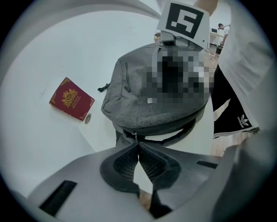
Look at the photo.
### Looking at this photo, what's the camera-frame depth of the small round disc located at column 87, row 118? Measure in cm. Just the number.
32.4

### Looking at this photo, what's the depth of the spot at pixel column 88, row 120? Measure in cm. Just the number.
31.4

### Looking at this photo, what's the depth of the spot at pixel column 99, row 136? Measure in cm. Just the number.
23.7

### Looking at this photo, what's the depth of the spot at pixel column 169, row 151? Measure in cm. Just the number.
6.7

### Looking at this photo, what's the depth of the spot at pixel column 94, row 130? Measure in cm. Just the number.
26.2

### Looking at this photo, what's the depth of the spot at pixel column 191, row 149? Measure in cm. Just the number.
11.1

